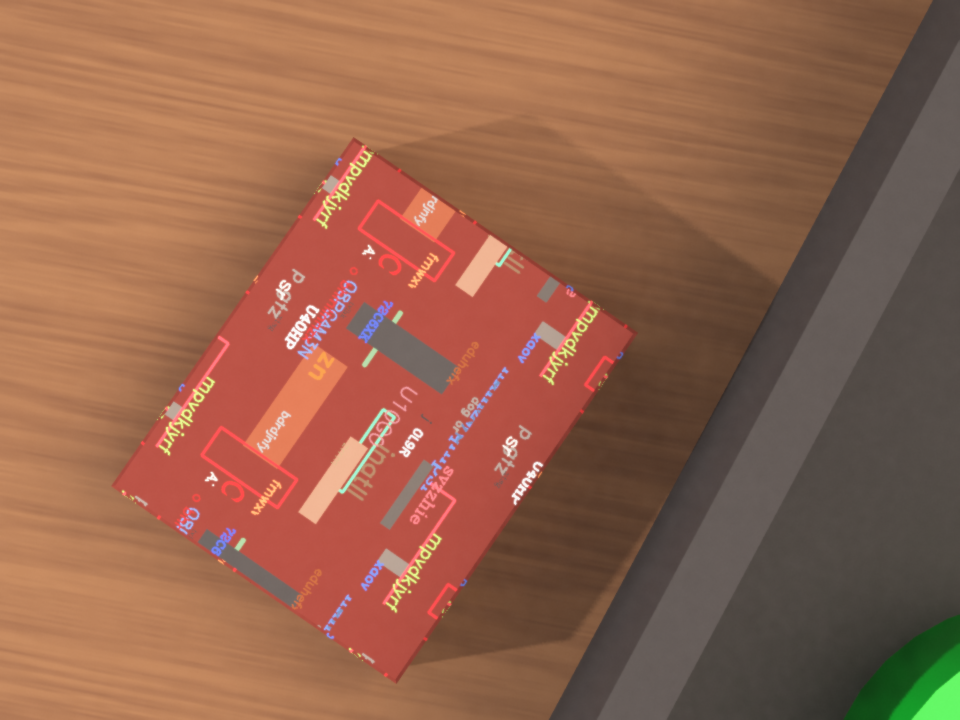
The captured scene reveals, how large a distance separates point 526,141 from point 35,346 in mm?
121

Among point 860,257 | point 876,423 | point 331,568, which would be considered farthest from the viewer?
point 876,423

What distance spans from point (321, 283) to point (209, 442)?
4.1cm

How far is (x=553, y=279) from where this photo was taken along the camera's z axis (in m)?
0.412

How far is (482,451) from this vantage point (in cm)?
41.1

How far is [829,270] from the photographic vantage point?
1.229 feet

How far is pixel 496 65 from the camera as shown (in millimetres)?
442

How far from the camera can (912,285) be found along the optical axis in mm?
437

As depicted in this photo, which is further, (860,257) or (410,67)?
(410,67)

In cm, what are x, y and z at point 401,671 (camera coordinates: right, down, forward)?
(-1.7, 6.6, 40.9)

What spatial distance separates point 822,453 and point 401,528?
99 mm

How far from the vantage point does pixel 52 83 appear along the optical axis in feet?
1.448

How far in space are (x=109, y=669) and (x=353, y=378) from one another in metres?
0.091

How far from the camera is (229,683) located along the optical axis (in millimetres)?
437

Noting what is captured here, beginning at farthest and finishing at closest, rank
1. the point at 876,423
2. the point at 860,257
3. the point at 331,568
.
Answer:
1. the point at 876,423
2. the point at 331,568
3. the point at 860,257

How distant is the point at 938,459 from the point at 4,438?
8.34 inches

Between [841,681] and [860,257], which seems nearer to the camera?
[860,257]

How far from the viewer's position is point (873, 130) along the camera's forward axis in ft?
1.388

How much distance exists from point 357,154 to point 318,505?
7.5cm

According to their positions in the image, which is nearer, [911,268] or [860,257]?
[860,257]

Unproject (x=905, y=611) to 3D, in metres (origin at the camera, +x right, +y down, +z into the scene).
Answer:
(0.096, 0.057, 0.435)

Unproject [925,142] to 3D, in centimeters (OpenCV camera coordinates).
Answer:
(8.4, -4.1, 36.6)

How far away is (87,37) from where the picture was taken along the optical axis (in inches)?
17.39
